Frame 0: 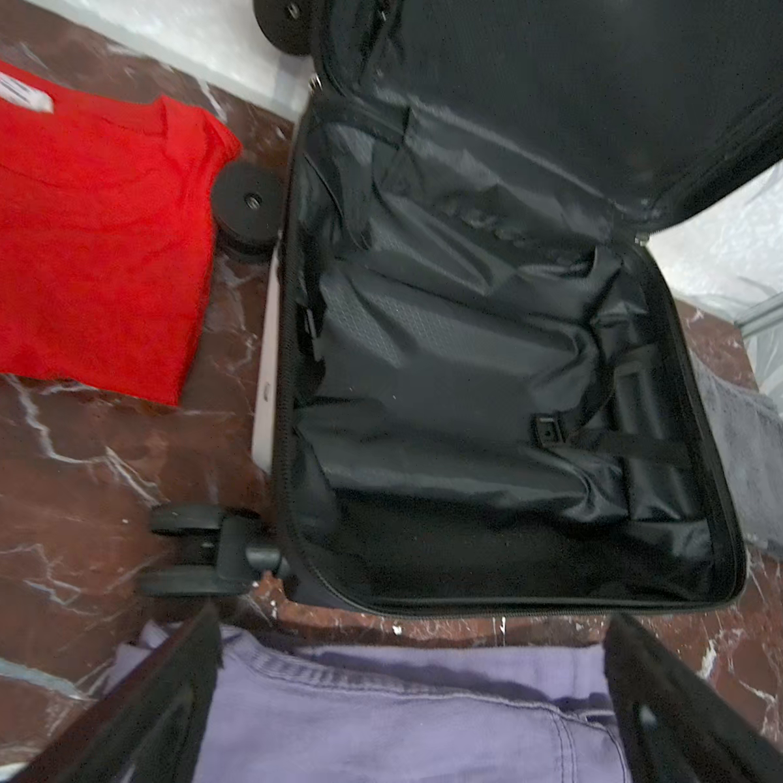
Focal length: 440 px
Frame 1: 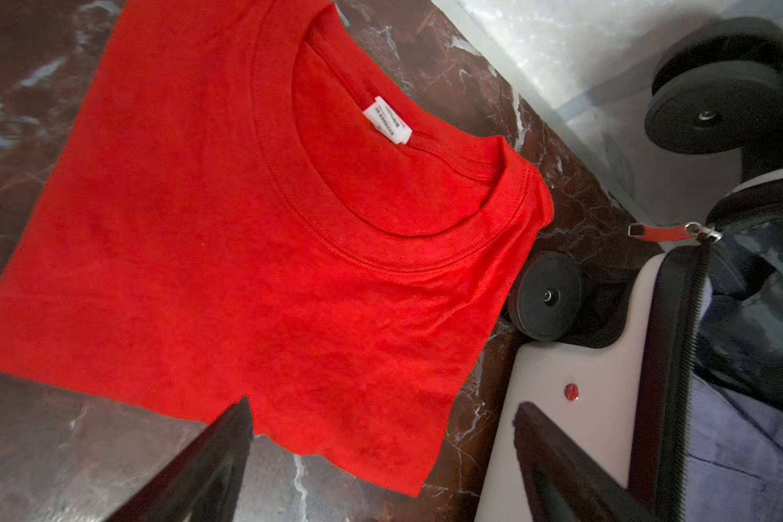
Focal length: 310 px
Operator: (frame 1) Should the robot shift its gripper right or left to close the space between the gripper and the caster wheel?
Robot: right
